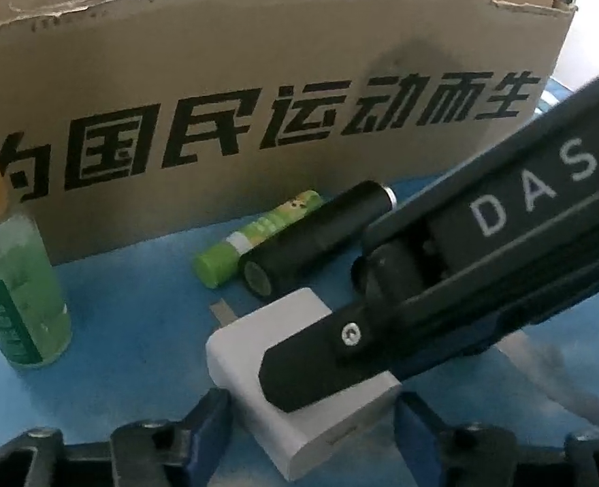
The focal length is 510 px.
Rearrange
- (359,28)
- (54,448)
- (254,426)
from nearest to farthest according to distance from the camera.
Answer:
(54,448), (254,426), (359,28)

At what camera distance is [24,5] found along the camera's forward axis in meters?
0.301

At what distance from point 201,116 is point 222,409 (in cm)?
11.3

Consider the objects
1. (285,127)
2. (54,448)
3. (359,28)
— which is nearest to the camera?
(54,448)

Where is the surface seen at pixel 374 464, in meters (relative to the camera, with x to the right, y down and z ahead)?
(0.025, 0.074, 0.158)

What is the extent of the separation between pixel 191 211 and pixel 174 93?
2.46 inches

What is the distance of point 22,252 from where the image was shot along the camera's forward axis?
14.7cm

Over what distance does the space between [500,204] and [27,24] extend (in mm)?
151

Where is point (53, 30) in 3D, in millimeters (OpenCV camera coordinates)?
(-81, -72, 144)

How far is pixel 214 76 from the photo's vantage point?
0.601 feet

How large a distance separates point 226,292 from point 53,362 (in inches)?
3.05

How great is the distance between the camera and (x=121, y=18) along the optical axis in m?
0.152

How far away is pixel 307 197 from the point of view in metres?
0.236

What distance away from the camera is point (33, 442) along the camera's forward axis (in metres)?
0.087

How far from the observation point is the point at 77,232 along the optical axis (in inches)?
8.16

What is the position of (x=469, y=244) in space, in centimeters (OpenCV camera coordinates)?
(2.9, 0.0, 8.3)

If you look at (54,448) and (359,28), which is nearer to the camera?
(54,448)

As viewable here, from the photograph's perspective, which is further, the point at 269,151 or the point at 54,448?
the point at 269,151

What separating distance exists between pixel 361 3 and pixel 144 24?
8.3cm

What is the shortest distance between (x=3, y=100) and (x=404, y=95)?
0.171 metres

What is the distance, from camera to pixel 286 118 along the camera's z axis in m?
0.211

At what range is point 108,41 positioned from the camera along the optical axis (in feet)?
0.510

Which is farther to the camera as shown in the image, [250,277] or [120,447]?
[250,277]
